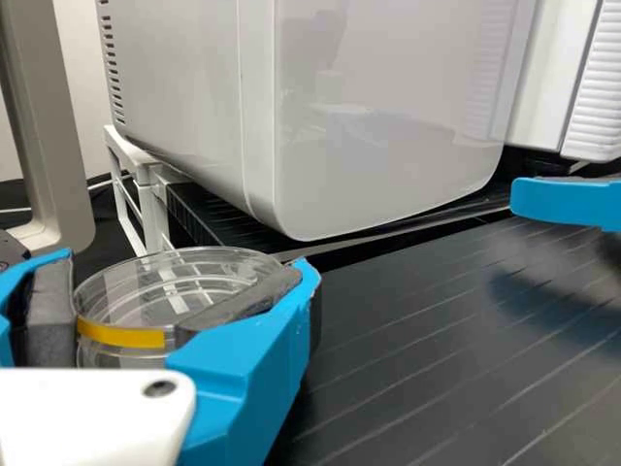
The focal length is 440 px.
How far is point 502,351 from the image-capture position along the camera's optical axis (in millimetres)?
206

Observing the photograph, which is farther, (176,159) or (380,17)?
(176,159)

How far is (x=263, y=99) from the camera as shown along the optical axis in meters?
0.24

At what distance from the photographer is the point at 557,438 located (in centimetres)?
16.1

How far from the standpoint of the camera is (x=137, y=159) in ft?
1.68

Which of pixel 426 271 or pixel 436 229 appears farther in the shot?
pixel 436 229

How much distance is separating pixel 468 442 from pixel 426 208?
22.9 cm

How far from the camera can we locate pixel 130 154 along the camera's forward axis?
53.3 centimetres

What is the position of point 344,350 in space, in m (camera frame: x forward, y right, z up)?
(0.204, 0.017, -0.057)

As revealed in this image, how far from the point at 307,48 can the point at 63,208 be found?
17.4 cm

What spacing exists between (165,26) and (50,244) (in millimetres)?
171

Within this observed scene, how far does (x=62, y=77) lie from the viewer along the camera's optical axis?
0.24 m

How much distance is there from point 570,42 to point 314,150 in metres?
0.28

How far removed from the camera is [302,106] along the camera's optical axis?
9.71 inches

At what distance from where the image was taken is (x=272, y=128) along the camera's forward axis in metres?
0.24

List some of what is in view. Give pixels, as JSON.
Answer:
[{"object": "dish", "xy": [209, 267]}]

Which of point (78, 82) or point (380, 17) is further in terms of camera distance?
point (78, 82)

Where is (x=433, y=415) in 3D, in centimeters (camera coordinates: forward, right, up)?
(17.0, 4.8, -7.2)
